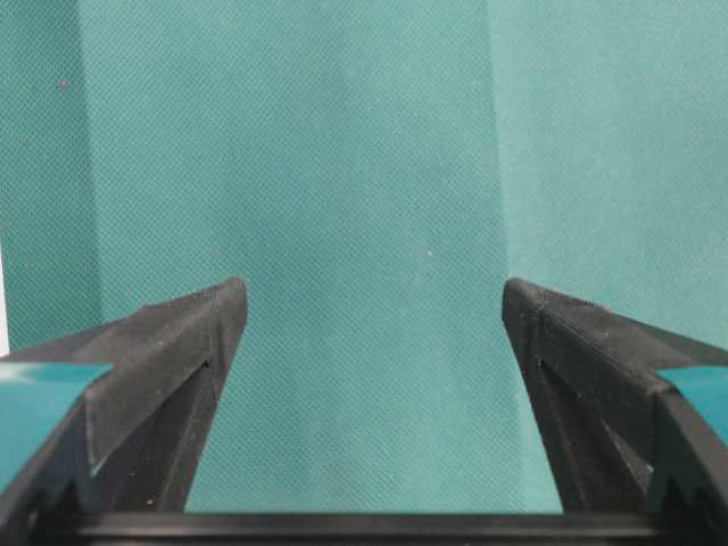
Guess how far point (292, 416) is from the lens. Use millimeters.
Depth: 218 millimeters.
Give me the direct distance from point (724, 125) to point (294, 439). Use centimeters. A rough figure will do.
Approximately 17 centimeters.
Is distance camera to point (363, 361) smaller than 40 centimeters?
yes
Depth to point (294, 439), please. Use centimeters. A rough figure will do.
Approximately 22 centimeters.
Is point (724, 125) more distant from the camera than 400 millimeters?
no
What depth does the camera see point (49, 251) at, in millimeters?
Estimated at 217 millimeters.
